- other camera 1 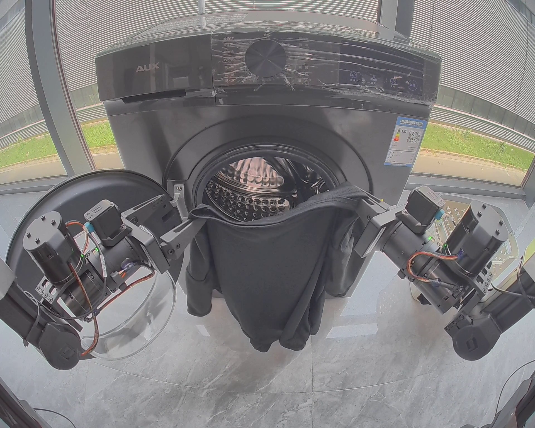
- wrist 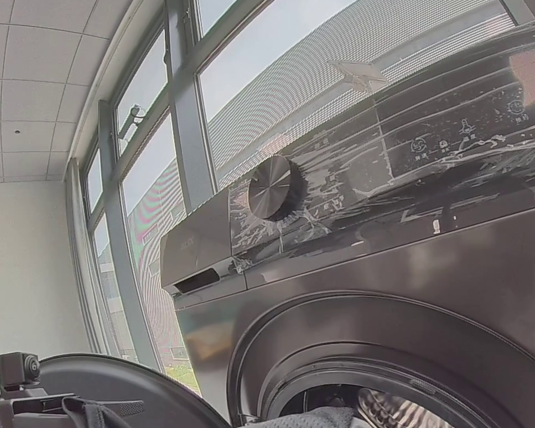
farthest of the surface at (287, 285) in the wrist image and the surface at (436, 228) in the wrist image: surface at (287, 285) in the wrist image
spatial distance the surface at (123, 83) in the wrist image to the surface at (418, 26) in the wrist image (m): 2.631
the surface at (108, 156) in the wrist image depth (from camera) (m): 2.707
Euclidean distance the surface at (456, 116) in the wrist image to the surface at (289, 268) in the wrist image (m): 0.185
